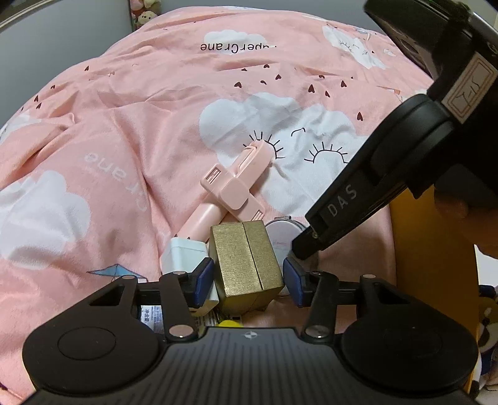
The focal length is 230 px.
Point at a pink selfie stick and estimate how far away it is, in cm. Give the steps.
Location: (229, 186)
Edge pixels: (200, 180), (263, 207)
Apparent size = √((263 - 200)² + (207 - 180)²) = 69 px
Actual size ≈ 7.0 cm
Distance from the camera = focal length × actual size / apparent size = 230 × 7.0 / 69 = 23.3 cm
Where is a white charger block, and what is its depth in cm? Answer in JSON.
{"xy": [182, 255], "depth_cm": 16.9}
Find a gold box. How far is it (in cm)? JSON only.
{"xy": [248, 276], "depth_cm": 14.7}
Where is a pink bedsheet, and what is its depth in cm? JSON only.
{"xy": [104, 158], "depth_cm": 19.6}
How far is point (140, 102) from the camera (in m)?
0.284
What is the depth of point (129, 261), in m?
0.174
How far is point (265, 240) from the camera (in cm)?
16.6
